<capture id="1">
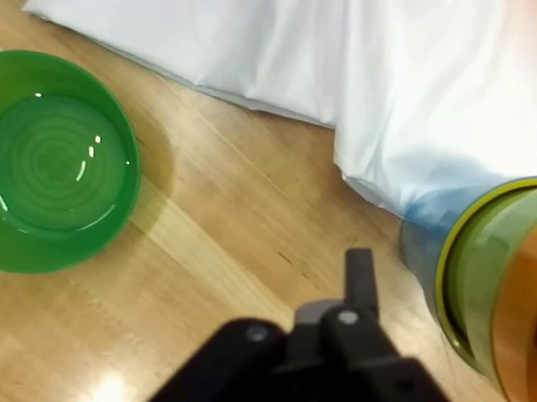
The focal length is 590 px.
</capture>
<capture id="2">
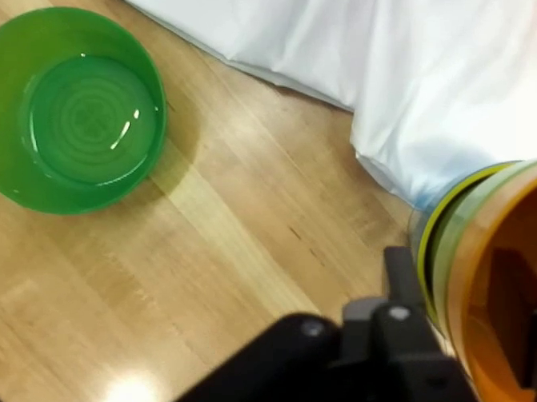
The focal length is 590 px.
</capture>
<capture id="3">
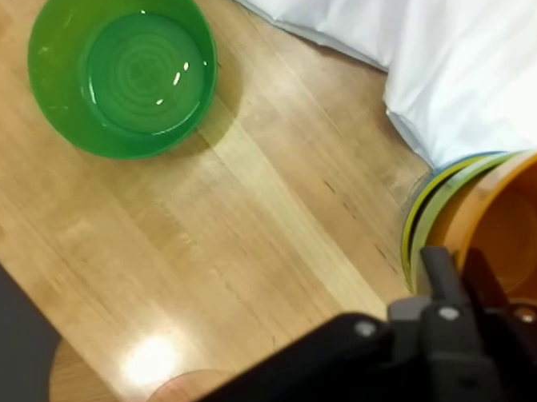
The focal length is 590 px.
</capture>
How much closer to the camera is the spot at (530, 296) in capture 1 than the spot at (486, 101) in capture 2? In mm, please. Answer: 231 millimetres
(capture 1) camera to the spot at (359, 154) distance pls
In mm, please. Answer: 356 millimetres
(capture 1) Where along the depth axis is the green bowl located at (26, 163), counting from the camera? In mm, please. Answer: 386 millimetres
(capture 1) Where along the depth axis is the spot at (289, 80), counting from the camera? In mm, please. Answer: 353 millimetres
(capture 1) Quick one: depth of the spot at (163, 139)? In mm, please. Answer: 383 millimetres
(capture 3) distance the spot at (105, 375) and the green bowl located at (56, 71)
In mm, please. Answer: 222 millimetres
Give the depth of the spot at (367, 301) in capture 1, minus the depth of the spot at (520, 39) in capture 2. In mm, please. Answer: -240 millimetres
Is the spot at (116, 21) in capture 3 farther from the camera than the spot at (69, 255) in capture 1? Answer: yes
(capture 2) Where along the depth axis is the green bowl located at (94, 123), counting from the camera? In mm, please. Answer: 410 millimetres
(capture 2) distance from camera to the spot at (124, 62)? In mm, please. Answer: 400 millimetres
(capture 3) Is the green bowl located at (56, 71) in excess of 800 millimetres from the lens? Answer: no
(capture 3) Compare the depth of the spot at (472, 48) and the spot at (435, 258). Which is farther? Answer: the spot at (472, 48)
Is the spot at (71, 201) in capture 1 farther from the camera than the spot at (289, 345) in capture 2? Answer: yes
